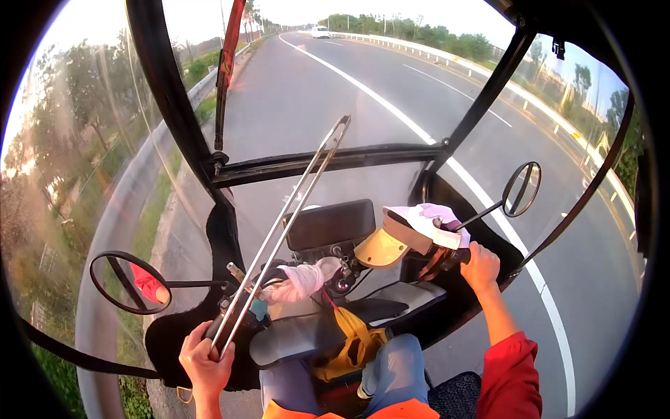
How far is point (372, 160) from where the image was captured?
0.530 meters

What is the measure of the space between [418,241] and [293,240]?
29.0 cm

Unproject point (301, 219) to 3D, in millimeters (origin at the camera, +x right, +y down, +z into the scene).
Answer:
(-56, 35, 505)

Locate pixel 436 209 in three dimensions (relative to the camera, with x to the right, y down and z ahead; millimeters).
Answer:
(293, 13, 513)

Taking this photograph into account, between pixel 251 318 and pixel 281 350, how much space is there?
155 millimetres

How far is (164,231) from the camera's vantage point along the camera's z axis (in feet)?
5.196

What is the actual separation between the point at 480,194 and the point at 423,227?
2367 mm

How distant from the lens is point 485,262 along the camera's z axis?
35.6cm

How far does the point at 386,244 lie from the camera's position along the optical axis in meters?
0.490

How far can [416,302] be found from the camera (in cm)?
46.8

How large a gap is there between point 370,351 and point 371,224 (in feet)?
1.584

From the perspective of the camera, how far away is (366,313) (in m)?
0.481

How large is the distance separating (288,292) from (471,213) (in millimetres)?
590

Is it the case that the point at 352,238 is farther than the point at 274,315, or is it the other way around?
the point at 274,315

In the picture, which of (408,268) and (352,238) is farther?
(408,268)

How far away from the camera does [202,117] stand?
2.830 m

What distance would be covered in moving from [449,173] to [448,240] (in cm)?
226.2

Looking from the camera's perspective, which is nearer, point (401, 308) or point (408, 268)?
point (401, 308)

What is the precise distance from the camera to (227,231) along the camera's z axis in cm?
56.4

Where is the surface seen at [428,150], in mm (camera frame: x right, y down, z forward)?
(300, -155, 556)

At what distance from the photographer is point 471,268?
0.382 metres
